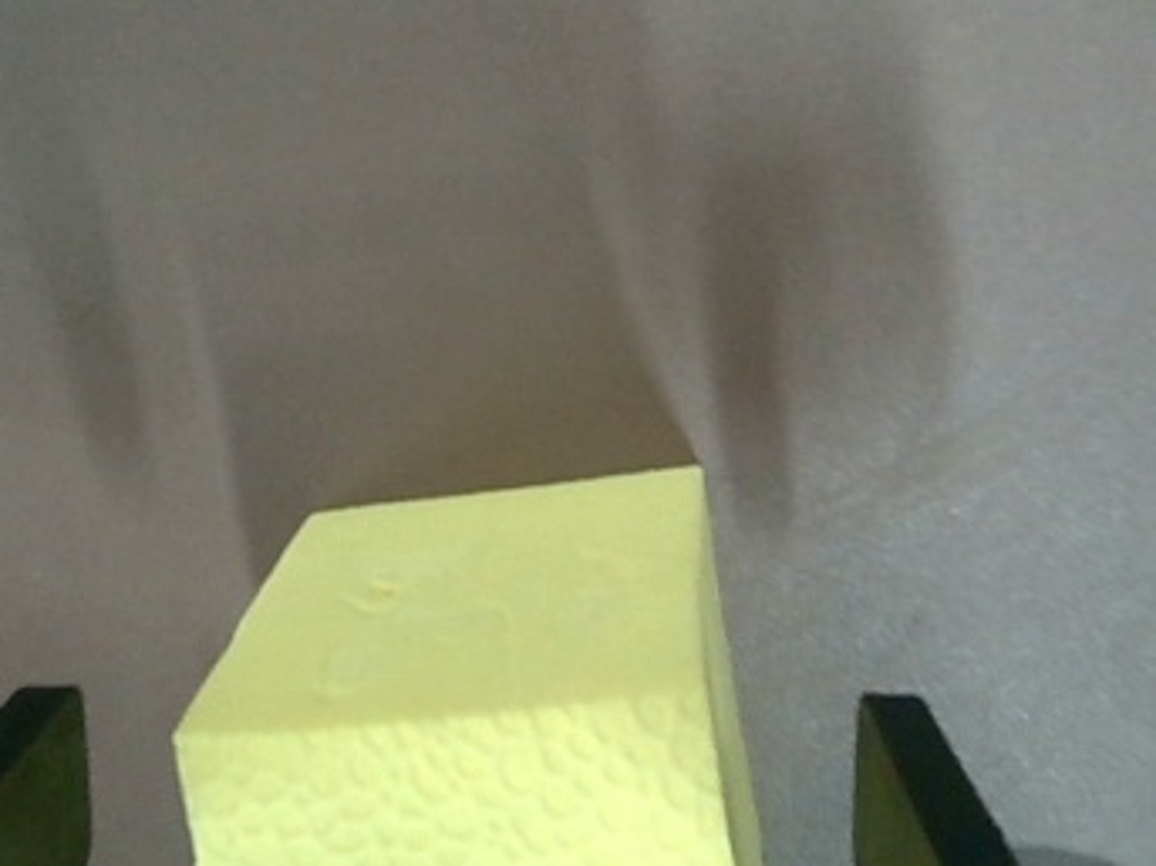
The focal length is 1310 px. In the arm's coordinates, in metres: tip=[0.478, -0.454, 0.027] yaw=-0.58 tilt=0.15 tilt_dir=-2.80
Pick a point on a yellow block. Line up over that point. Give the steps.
Yellow block: at (476, 783)
Going straight down, the gripper lands at: (471, 767)
Offset right in the picture ~ 0.006 m
Offset up in the picture ~ 0.017 m
Picture right, in the arm's axes = (cos(yaw), sin(yaw)) = (cos(-0.58), sin(-0.58)) = (0.836, -0.548)
Picture up, in the arm's axes = (-sin(yaw), cos(yaw)) = (0.548, 0.836)
Move = offset right * picture right + offset up * picture up = 0.006 * (0.836, -0.548) + 0.017 * (0.548, 0.836) = (0.014, 0.011) m
Target = tip + move = (0.478, -0.454) + (0.014, 0.011) = (0.492, -0.443) m
Length of the move = sqrt(0.014**2 + 0.011**2) = 0.018 m
Lined up before the move (within 0.02 m)? 0.018 < 0.02, so yes
